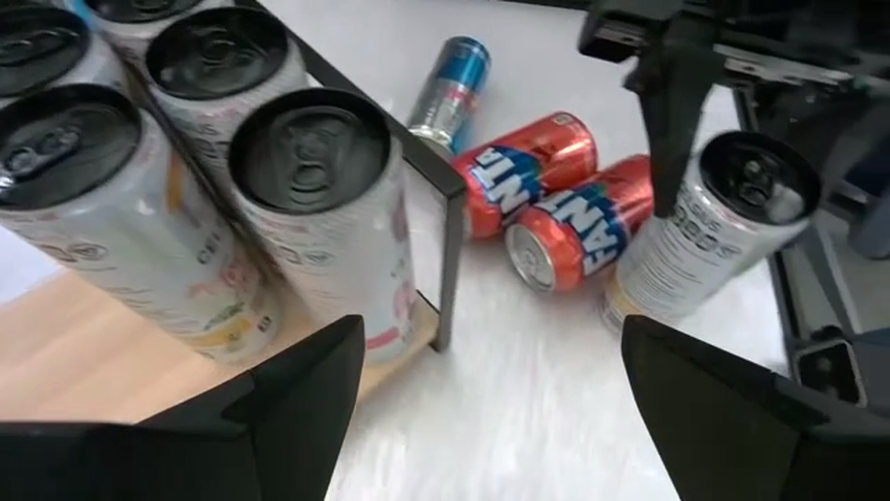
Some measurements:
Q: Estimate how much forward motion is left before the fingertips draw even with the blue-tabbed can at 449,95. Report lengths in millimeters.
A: Approx. 310 millimeters
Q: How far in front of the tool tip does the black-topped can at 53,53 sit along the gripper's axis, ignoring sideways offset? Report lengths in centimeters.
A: Approx. 8.4 centimeters
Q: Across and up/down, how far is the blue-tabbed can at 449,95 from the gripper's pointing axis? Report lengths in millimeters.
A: Left: 11 millimeters and up: 52 millimeters
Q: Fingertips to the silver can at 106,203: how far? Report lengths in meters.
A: Approx. 0.127 meters
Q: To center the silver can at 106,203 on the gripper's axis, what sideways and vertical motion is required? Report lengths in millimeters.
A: Left: 118 millimeters and up: 23 millimeters
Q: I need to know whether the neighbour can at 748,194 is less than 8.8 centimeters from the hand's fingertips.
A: Nope
